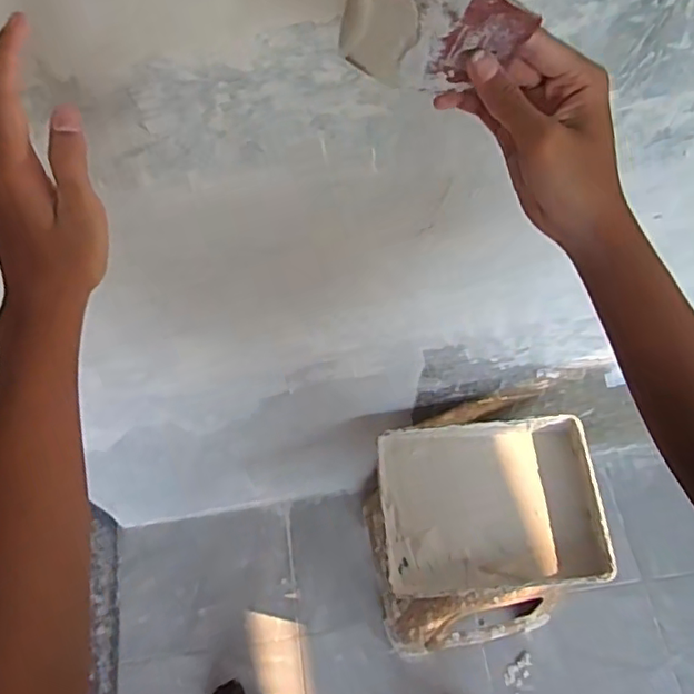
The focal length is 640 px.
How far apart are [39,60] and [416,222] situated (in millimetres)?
378

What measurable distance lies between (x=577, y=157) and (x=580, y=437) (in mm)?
804

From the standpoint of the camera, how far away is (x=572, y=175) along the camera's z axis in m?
0.358

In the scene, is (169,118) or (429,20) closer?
(429,20)

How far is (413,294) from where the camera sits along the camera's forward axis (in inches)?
33.24

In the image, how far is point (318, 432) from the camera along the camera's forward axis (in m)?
1.173

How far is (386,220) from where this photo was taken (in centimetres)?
67.7

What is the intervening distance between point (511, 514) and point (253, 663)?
26.97 inches

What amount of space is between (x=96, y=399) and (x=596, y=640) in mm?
1155

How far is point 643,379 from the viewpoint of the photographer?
41.9cm

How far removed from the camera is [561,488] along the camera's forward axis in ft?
3.643

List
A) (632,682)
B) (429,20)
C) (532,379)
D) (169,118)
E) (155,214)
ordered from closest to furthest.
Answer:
(429,20) < (169,118) < (155,214) < (532,379) < (632,682)

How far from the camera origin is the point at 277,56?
48.5 cm

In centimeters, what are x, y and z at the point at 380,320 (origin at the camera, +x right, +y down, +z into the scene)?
(4.7, -3.7, 89.5)

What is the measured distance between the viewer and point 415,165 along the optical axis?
601 millimetres

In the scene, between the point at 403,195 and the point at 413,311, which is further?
the point at 413,311

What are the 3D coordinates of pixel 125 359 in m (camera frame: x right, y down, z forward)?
(-0.296, 0.017, 0.854)

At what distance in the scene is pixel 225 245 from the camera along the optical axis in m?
0.668

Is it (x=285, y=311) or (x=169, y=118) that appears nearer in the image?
(x=169, y=118)

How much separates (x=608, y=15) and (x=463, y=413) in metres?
0.804

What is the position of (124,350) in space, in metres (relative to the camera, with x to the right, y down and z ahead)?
(-0.291, 0.005, 0.835)

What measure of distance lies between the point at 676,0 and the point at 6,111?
477 mm

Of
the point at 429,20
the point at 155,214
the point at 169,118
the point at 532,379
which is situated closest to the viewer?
the point at 429,20
